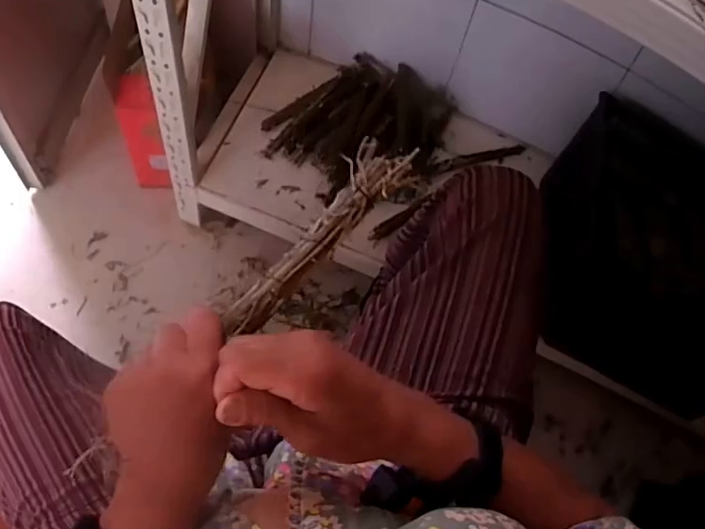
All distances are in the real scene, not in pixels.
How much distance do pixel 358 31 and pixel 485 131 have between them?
0.350 meters

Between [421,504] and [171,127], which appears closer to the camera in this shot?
[421,504]

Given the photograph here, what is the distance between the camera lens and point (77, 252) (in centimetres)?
111.2

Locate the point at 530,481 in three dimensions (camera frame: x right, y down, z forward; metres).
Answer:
(0.129, 0.139, 0.355)

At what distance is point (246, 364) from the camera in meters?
0.291

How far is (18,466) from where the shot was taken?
0.443 m

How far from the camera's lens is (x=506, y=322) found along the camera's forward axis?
20.40 inches

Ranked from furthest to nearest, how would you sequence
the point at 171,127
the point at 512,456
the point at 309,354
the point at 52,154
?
1. the point at 52,154
2. the point at 171,127
3. the point at 512,456
4. the point at 309,354

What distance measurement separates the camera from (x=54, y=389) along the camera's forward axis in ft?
1.645

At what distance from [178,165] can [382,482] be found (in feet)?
2.455

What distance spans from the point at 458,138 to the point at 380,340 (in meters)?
0.748

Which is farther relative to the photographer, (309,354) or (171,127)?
(171,127)

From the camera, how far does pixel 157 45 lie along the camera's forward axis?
2.243 ft

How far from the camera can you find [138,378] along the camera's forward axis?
0.319m

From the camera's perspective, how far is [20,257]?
1.070 meters

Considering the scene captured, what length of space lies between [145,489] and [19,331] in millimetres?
335

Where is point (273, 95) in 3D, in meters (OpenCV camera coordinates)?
(-0.150, -0.345, 1.135)

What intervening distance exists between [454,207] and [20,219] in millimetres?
969

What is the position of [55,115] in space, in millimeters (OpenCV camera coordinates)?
(-655, -348, 1139)

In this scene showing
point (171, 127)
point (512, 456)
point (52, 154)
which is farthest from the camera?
point (52, 154)

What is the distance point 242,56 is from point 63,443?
3.177ft

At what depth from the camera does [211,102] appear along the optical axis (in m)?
1.168
